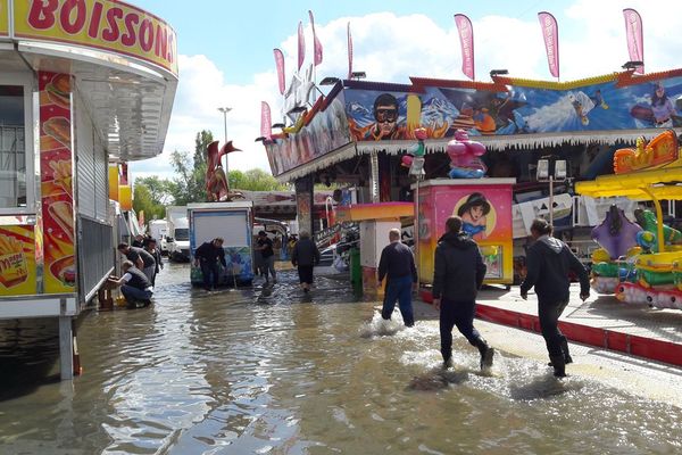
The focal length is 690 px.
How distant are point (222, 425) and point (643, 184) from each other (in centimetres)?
737

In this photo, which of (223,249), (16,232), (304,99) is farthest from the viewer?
(304,99)

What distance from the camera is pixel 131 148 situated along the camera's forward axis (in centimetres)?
1420

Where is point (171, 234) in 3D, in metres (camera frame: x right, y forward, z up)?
(-11.03, 44.81, -0.48)

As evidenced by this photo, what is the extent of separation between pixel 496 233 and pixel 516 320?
13.0ft

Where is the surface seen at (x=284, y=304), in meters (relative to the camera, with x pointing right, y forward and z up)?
(-1.20, 14.66, -1.63)

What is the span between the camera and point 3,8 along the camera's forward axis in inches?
260

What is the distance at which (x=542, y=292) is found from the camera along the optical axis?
22.8 feet

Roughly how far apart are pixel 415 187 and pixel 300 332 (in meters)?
5.71

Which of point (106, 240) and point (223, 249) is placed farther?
point (223, 249)

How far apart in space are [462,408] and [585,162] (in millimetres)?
23369

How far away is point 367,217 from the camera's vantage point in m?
15.3

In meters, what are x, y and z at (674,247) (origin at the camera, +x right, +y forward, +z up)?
(5.11, 10.58, -0.30)

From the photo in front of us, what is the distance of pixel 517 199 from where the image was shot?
961 inches

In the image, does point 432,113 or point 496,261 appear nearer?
point 496,261

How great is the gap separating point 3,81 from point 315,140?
1980 centimetres

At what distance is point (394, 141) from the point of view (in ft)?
75.8

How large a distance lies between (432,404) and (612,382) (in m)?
1.84

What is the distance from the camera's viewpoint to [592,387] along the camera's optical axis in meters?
6.48

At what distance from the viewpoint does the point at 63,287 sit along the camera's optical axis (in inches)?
289

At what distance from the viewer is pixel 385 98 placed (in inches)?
890

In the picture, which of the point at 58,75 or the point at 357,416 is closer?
the point at 357,416

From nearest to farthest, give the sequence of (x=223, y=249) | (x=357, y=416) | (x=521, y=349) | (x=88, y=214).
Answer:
1. (x=357, y=416)
2. (x=521, y=349)
3. (x=88, y=214)
4. (x=223, y=249)
